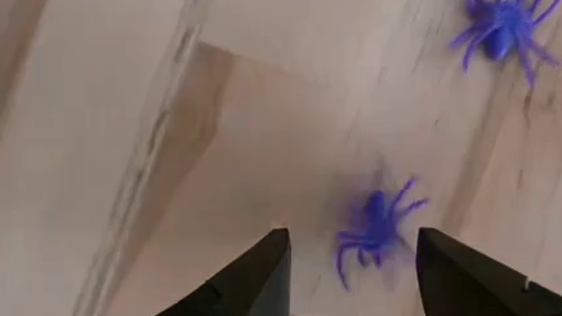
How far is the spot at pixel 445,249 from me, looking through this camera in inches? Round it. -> 3 in
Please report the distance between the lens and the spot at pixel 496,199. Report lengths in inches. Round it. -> 4 in
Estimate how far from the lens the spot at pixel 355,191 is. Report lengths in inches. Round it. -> 4 in
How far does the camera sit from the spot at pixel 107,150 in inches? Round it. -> 5 in
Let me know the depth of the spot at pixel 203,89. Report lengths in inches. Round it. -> 5 in
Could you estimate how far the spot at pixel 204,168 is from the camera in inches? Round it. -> 5 in
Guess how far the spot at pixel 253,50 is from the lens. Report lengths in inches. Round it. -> 5 in
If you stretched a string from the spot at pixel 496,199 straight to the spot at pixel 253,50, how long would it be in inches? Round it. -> 3 in
